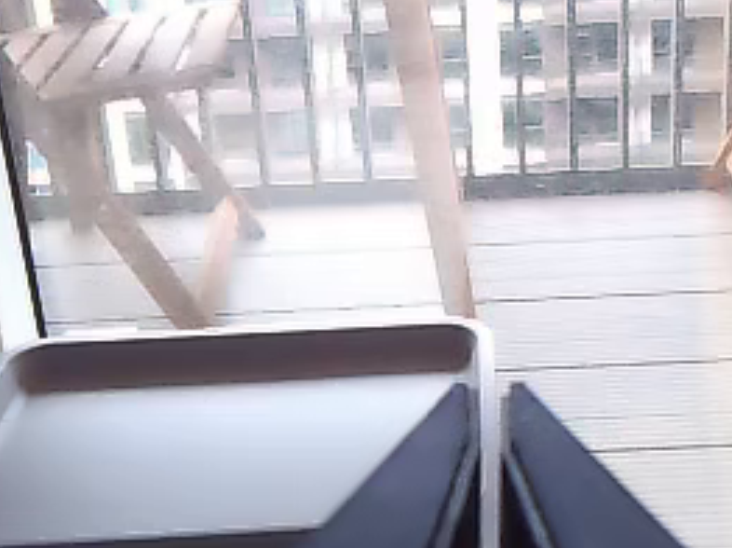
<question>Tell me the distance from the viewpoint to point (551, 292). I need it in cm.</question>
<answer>86.0</answer>
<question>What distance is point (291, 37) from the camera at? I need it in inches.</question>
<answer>31.0</answer>
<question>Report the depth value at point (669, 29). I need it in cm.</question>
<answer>75.8</answer>
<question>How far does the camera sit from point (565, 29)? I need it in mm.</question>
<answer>769</answer>
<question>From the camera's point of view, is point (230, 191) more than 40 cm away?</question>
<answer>Yes.</answer>
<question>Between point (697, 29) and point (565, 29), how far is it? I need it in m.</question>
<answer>0.080</answer>
